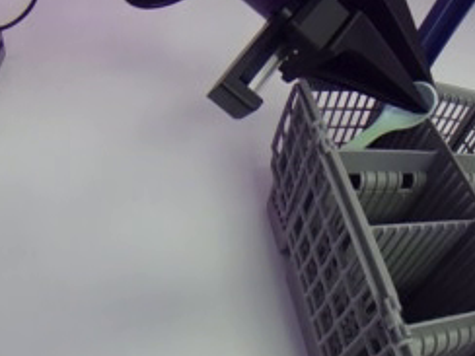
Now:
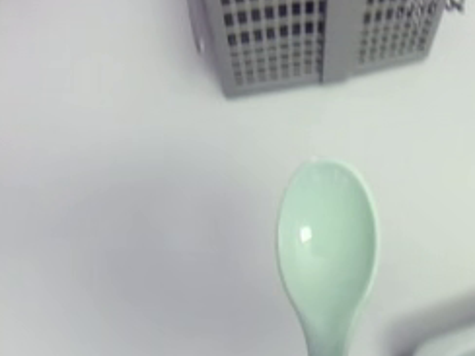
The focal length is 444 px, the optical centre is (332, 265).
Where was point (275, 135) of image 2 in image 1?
out of view
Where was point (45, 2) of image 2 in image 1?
[59, 221]
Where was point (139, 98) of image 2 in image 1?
out of view
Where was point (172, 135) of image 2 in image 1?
out of view
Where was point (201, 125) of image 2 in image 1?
out of view
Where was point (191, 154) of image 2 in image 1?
out of view
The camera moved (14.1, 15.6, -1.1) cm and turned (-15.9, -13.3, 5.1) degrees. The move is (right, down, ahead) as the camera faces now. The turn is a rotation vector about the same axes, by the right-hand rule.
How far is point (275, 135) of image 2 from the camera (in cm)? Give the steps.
Same point in image 1: out of view, so can't triangulate
Depth by eye ≈ 26.0 cm
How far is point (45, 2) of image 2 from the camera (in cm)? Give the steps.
Same point in image 1: (59, 221)
Lens distortion: too large to triangulate
Depth by eye ≈ 30.0 cm
